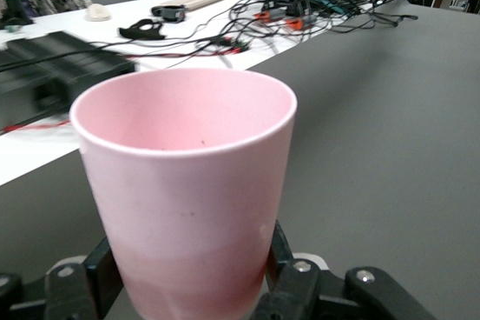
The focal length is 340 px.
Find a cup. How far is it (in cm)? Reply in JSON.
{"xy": [210, 206], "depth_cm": 9.0}
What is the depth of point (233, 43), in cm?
80.4
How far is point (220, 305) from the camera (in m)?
0.112
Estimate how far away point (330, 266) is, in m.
0.295
